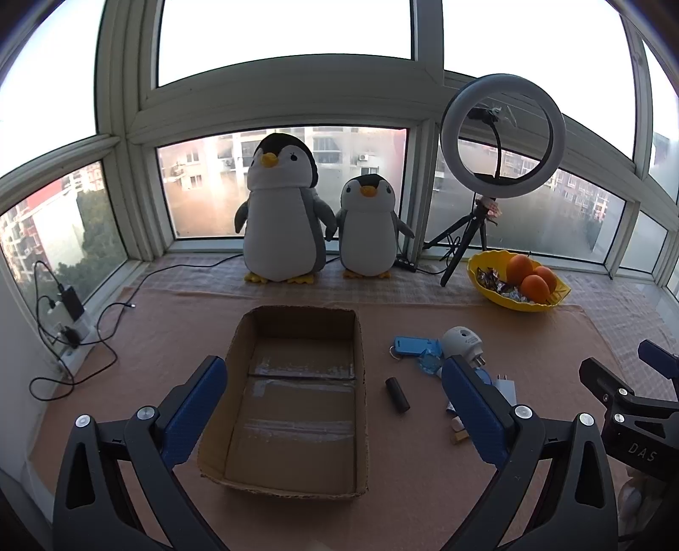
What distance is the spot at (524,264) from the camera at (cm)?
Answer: Roughly 48.8 centimetres
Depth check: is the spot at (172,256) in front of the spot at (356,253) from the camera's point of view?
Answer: No
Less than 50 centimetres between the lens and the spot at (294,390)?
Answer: Yes
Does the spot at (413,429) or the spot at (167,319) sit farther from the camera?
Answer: The spot at (167,319)
